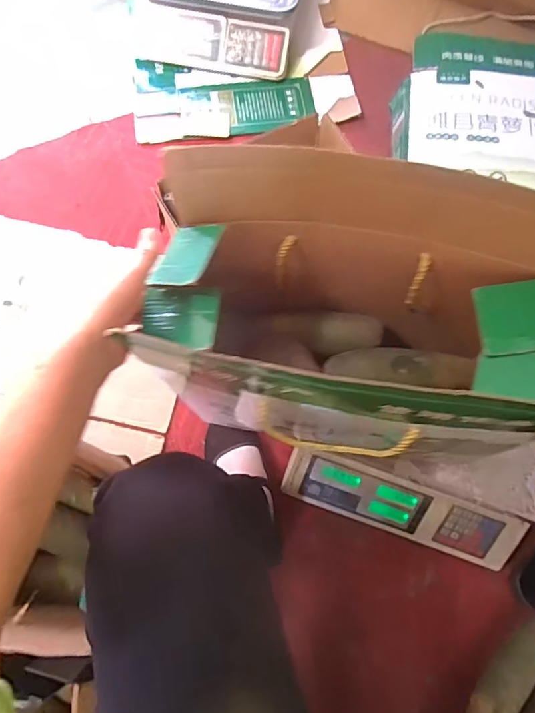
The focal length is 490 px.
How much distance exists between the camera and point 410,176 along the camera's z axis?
380mm

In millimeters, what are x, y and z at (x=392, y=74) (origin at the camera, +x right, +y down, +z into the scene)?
(266, -599, 1005)

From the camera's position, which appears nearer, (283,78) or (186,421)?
(186,421)

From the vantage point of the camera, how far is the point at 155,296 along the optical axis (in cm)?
46.0

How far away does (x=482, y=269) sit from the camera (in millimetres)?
453

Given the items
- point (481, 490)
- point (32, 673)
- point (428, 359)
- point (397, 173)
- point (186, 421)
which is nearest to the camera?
point (397, 173)

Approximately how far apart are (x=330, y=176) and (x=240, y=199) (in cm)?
8.4

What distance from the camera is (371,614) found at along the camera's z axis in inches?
28.28

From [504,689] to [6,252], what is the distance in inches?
40.44

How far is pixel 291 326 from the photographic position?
1.913ft

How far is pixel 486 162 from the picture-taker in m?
0.768

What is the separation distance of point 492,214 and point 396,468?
391mm

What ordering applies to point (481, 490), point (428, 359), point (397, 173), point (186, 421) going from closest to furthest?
point (397, 173) → point (428, 359) → point (481, 490) → point (186, 421)

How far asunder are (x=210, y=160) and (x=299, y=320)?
0.251 m

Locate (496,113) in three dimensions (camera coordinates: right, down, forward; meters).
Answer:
(0.388, -0.413, 0.806)

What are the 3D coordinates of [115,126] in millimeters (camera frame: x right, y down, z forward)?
(-311, -471, 972)

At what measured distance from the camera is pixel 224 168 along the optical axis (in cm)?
39.0

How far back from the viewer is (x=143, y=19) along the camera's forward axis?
1031mm

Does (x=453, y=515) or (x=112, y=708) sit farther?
(x=453, y=515)

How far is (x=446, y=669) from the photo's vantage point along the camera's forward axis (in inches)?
27.46

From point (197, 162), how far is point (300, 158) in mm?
83

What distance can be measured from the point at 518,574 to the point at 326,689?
1.031ft

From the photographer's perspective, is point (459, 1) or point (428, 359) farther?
point (459, 1)
